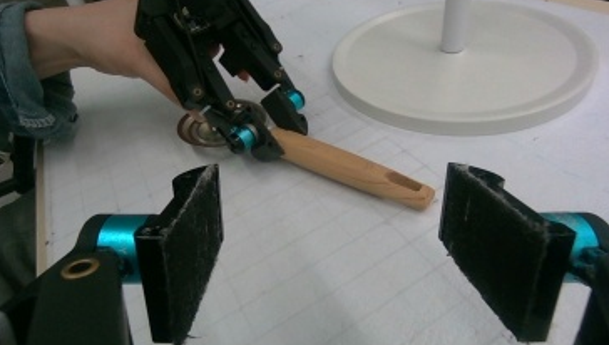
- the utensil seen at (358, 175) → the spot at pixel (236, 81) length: 7.7 inches
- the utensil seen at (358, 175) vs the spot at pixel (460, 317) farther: the utensil seen at (358, 175)
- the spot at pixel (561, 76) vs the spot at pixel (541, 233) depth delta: 7.9 inches
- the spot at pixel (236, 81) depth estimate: 14.2 inches
